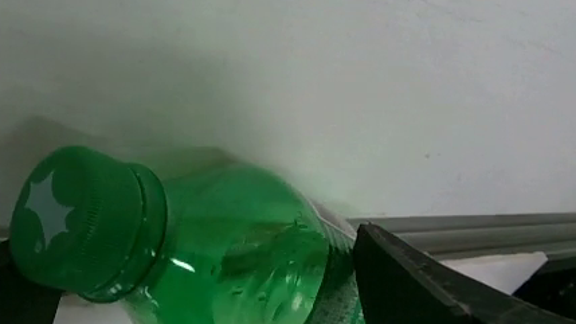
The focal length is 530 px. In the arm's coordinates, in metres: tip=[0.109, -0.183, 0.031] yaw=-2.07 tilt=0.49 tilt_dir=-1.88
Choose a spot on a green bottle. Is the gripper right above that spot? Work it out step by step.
Green bottle: pixel (230, 269)
Going straight down, the gripper lands at: (208, 232)
Gap right in the picture ~ -0.009 m (as if seen from straight overhead; perspective puts the point's pixel right of the landing spot)
Gap up in the picture ~ 0.026 m (as if seen from straight overhead; perspective puts the point's pixel below the landing spot)
Picture right, in the arm's axes = (cos(yaw), sin(yaw)) = (cos(-2.07), sin(-2.07)) = (-0.479, -0.878)
Picture up, in the arm's axes = (-sin(yaw), cos(yaw)) = (0.878, -0.479)
Move = gap right * picture right + gap up * picture up = -0.009 * (-0.479, -0.878) + 0.026 * (0.878, -0.479) = (0.027, -0.005) m
Target = tip + move = (0.109, -0.183) + (0.027, -0.005) = (0.136, -0.188) m
Length of the move = sqrt(0.027**2 + (-0.005)**2) = 0.027 m
Lined up (within 0.02 m)? 0.027 >= 0.02, so no
